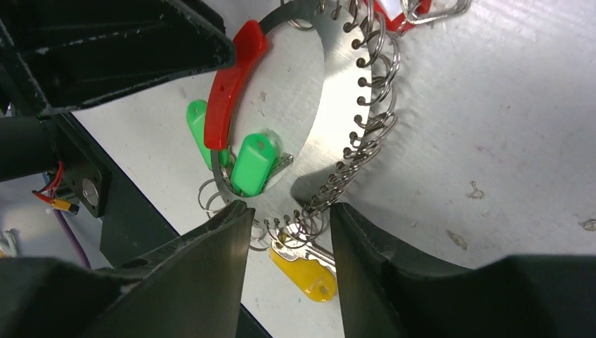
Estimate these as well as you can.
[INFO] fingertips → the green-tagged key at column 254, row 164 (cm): 4.1
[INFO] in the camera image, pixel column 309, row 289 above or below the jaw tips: below
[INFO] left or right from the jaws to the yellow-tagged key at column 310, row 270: right
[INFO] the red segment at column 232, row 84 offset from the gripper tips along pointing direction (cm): 6.6
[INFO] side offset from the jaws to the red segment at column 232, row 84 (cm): 3.2 left
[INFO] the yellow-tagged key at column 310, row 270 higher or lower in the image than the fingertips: lower
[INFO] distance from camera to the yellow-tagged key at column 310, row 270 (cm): 18.3
